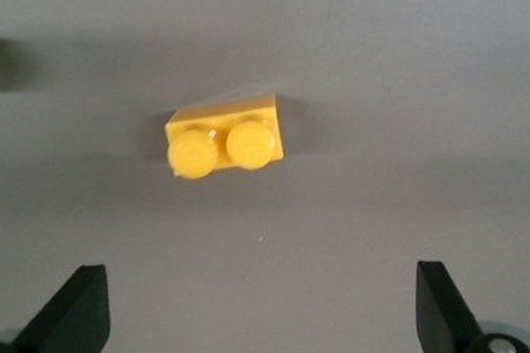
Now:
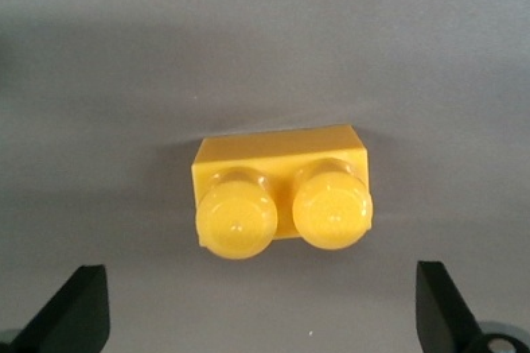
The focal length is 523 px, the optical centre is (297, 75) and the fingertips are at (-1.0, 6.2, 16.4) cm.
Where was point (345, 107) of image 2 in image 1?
[270, 82]
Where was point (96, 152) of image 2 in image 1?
[106, 123]
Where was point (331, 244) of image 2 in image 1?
[252, 164]
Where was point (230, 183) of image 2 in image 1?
[188, 132]
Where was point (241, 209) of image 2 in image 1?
[194, 146]
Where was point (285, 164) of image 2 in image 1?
[224, 119]
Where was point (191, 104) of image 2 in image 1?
[167, 87]
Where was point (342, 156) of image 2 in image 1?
[260, 113]
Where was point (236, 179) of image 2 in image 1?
[191, 129]
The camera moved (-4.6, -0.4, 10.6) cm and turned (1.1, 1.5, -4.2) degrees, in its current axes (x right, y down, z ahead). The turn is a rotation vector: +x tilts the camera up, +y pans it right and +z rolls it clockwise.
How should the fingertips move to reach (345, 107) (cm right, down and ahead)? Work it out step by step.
In image 1: (270, 82)
Lens distortion: small
Corrected for the turn = (270, 82) rotated by (-1.1, -1.5, 4.2) degrees = (255, 90)
Shift in x = 255 − 345 = -90 px
Pixels from centre = 255 − 297 = -42 px
Depth = (focal length × move right − pixels from centre × move ahead) ÷ shift = (523 × (-4.6) − (-42) × 10.6) ÷ (-90) = (-2405.8 − (-445.2)) ÷ (-90) = -1960.6 ÷ (-90) = 21.8 cm
Right of the camera = (x − centre x) × depth ÷ focal length = (345 − 297) × 21.8 ÷ 523 = 2.0 cm
Down from the camera = (y − centre y) × depth ÷ focal length = (107 − 75) × 21.8 ÷ 523 = 1.3 cm
Offset = (right, down, depth) − fingertips = (2.0, 1.3, 21.8) − (-1.0, 6.2, 16.4) = (3.0, -4.9, 5.4) cm
Between the fingers? no
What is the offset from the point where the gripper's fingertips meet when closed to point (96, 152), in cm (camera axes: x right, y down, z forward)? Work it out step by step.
In image 1: (106, 123)
Lens distortion: small
Corrected for the turn = (106, 123) rotated by (-1.1, -1.5, 4.2) degrees = (87, 119)
Shift in y = 119 − 152 = -33 px
Pixels from centre = 119 − 75 = 44 px
Depth = (focal length × move down − pixels from centre × move ahead) ÷ shift = (523 × (-0.4) − 44 × 10.6) ÷ (-33) = (-209.2 − 466.4) ÷ (-33) = -675.6 ÷ (-33) = 20.5 cm
Right of the camera = (x − centre x) × depth ÷ focal length = (96 − 297) × 20.5 ÷ 523 = -7.9 cm
Down from the camera = (y − centre y) × depth ÷ focal length = (152 − 75) × 20.5 ÷ 523 = 3.0 cm
Offset = (right, down, depth) − fingertips = (-7.9, 3.0, 20.5) − (-1.0, 6.2, 16.4) = (-6.9, -3.2, 4.1) cm
Between the fingers? no
